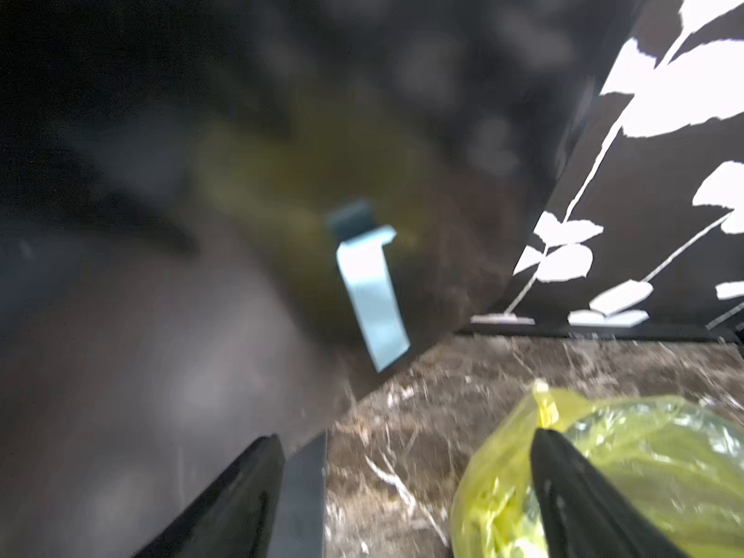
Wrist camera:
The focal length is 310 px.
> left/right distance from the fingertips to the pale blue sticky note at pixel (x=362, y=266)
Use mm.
Lining my fingers up with the pale blue sticky note at pixel (x=362, y=266) takes a sideways move of 16 mm to the left.
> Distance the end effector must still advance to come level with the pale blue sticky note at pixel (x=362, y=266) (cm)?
Only counting the approach direction, the pale blue sticky note at pixel (x=362, y=266) is forward of the fingertip plane by 5.9 cm.
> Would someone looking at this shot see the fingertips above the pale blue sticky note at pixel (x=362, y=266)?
No.
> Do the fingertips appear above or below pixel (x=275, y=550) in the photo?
The fingertips appear above pixel (x=275, y=550) in the photo.
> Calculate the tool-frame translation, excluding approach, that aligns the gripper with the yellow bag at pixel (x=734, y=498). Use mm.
In the end effector's frame, pointing the fingers straight at the yellow bag at pixel (x=734, y=498) calls for a shift of 234 mm to the right and 144 mm down.
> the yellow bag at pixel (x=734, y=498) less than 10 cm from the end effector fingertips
no
